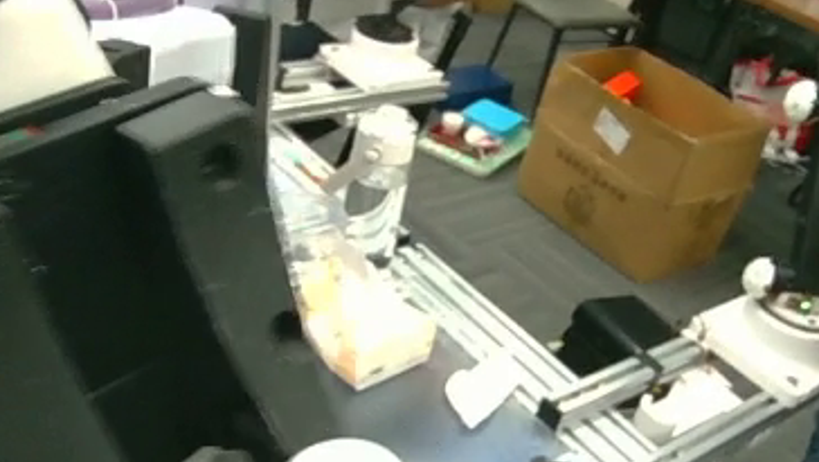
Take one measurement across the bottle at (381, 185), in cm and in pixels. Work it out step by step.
Actual size ≈ 7.6 cm
Endpoints: (338, 178), (406, 190)
Size in pixels = sqrt((406 - 338)^2 + (190 - 178)^2) = 69 px
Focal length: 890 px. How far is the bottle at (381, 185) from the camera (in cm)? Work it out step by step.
Depth = focal length * actual size / size in pixels = 890 * 7.6 / 69 = 98.0 cm
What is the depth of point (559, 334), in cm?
243.3
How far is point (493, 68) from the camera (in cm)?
368.3
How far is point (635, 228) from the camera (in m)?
2.690
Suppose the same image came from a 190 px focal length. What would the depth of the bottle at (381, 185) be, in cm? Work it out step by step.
Depth = focal length * actual size / size in pixels = 190 * 7.6 / 69 = 20.9 cm
